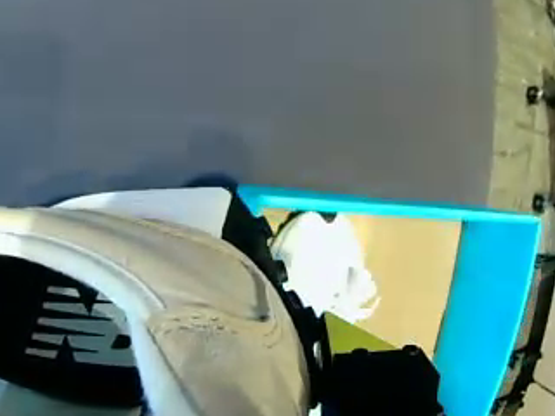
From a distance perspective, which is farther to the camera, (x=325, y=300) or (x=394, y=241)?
(x=394, y=241)

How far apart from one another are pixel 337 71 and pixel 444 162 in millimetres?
182

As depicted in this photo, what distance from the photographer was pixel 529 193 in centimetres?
138.2

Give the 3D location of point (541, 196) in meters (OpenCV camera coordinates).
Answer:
(1.221, -0.029, 1.371)

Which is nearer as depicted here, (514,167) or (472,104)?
(472,104)

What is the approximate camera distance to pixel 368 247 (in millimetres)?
425

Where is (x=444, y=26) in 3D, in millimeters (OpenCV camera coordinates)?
(225, -241, 410)

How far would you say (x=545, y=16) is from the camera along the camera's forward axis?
1288 millimetres

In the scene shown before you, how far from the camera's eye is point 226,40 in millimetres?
371

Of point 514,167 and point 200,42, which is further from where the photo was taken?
point 514,167

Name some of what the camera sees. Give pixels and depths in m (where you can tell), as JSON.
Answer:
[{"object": "open shoebox", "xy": [488, 309], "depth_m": 0.373}, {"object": "white sneaker", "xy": [65, 276]}]

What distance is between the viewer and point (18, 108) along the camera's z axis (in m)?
0.339

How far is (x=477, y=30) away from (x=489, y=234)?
290 mm

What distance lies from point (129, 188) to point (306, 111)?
0.214 meters

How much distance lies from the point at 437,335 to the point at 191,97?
17.74 inches

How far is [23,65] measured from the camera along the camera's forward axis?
0.332 m

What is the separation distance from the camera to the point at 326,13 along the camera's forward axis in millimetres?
383

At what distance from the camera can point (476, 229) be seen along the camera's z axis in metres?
0.413
